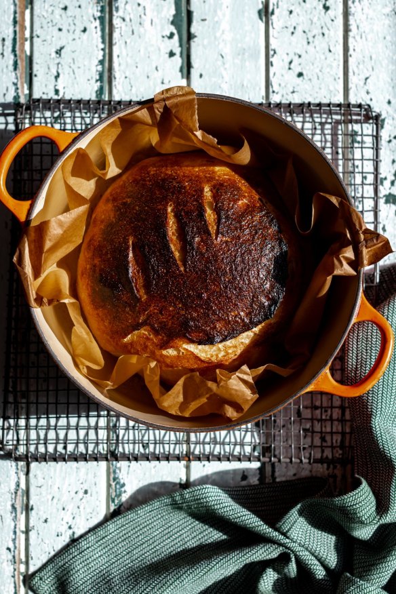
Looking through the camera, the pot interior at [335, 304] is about 73cm away.
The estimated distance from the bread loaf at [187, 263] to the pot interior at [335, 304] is 12cm.
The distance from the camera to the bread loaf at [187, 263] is 71cm.
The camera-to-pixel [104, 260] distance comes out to 72cm.
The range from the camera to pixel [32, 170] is 80cm.
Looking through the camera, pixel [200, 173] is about 73cm away.
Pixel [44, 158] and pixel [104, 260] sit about 14cm from each other.
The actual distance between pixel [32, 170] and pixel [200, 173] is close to 16cm.
